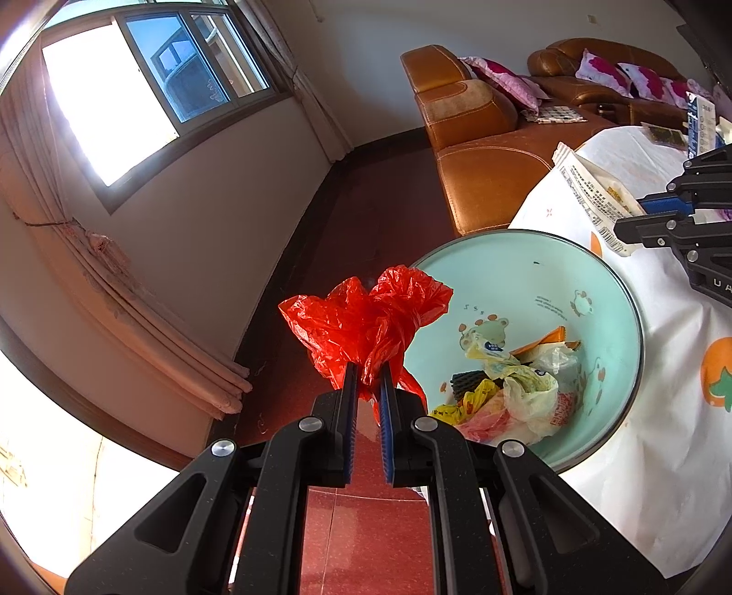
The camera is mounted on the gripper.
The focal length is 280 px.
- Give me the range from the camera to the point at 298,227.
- About 1.679 metres
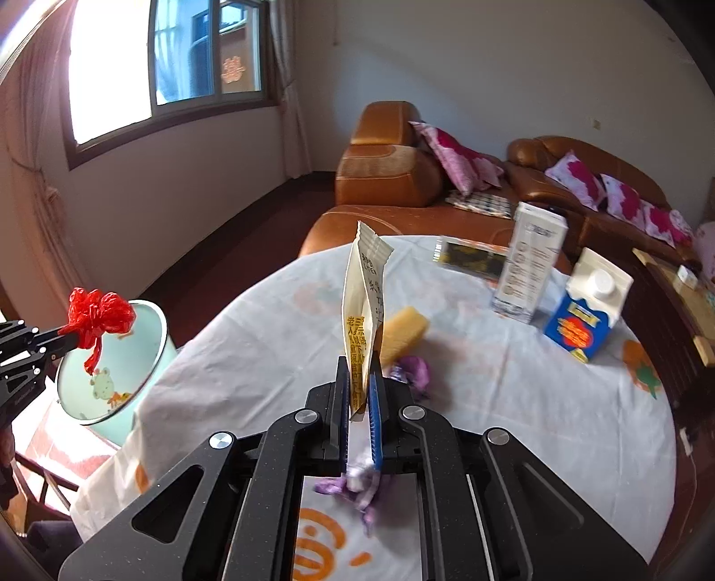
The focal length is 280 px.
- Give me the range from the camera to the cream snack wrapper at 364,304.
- About 0.112 metres
